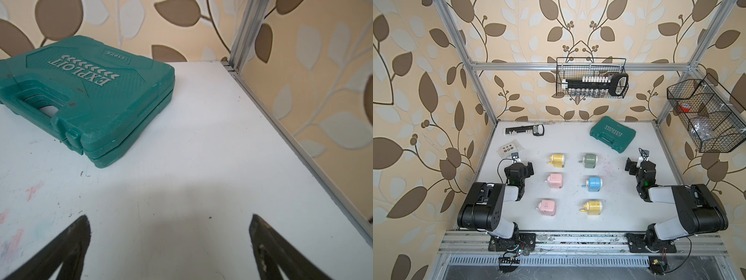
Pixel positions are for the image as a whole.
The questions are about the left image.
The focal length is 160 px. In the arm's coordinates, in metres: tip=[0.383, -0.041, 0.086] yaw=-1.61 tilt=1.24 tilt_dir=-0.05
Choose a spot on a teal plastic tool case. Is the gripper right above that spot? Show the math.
Teal plastic tool case: at (77, 101)
Going straight down, the gripper lands at: (164, 254)
Gap right in the image ≈ -0.112 m
Gap up in the image ≈ 0.131 m
Image right, in the arm's axes = (cos(yaw), sin(yaw)) = (cos(-1.61), sin(-1.61)) = (-0.039, -0.999)
Image up, in the arm's axes = (-sin(yaw), cos(yaw)) = (0.999, -0.039)
Move = gap right × image right + gap up × image up = -0.112 × (-0.039, -0.999) + 0.131 × (0.999, -0.039) = (0.135, 0.107) m
New position = tip + move = (0.383, -0.041) + (0.135, 0.107) = (0.518, 0.066) m
Length of the move = √(0.135² + 0.107²) = 0.172 m
Lined up (within 0.02 m)? 0.172 ≥ 0.02, so no
